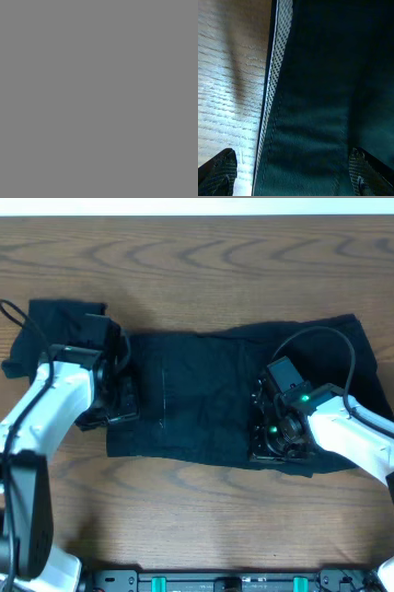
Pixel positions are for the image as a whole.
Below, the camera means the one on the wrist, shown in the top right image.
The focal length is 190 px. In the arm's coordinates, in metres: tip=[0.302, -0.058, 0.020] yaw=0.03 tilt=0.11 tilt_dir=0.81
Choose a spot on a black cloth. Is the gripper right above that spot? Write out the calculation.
Black cloth: at (369, 72)
Where the gripper would land: (288, 124)
Error right in the image ≈ 0.048 m
Error up in the image ≈ 0.036 m
Image right, in the arm's axes = (cos(yaw), sin(yaw)) = (cos(0.03), sin(0.03)) = (1.000, 0.030)
Image up, in the arm's axes = (-sin(yaw), cos(yaw)) = (-0.030, 1.000)
Move = error right * image right + error up * image up = 0.048 * (1.000, 0.030) + 0.036 * (-0.030, 1.000) = (0.047, 0.037) m
Target = tip + move = (0.302, -0.058) + (0.047, 0.037) = (0.349, -0.021) m
Distance to move = sqrt(0.047^2 + 0.037^2) = 0.060 m
Lined up (within 0.02 m)? 0.060 >= 0.02, so no
